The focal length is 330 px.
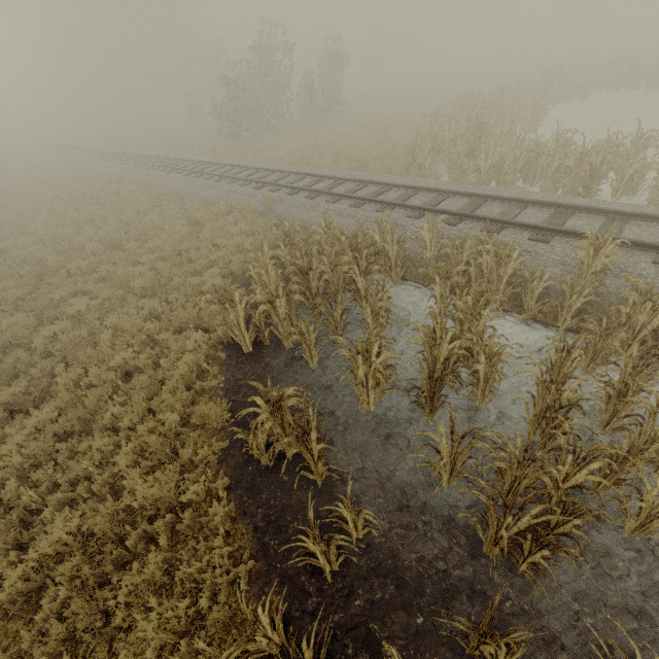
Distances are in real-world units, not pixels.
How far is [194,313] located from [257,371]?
282cm

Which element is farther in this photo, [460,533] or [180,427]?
[180,427]

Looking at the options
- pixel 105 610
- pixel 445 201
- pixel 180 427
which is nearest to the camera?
pixel 105 610

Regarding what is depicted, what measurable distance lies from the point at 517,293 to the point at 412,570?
6133 millimetres

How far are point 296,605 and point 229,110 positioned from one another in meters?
31.4

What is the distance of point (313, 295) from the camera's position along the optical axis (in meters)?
7.73

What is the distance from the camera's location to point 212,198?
16344 millimetres

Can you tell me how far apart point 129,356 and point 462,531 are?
320 inches

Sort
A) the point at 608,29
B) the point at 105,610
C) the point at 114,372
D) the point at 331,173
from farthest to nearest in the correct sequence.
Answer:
the point at 608,29
the point at 331,173
the point at 114,372
the point at 105,610

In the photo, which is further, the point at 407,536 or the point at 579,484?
the point at 407,536

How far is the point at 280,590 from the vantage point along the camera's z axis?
427cm

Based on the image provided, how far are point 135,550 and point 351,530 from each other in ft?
10.7

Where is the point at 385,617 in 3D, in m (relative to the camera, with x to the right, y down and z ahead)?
(0.67, 3.44, 3.93)

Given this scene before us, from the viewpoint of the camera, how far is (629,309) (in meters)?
5.77

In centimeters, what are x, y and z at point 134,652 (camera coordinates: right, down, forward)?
(-238, 394, 402)

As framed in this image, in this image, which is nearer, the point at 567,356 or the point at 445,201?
the point at 567,356

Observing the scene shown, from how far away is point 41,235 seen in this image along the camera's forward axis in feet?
51.7

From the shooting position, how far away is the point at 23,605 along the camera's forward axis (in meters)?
4.48

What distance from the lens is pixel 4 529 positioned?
16.2 feet

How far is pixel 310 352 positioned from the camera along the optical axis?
6.93m
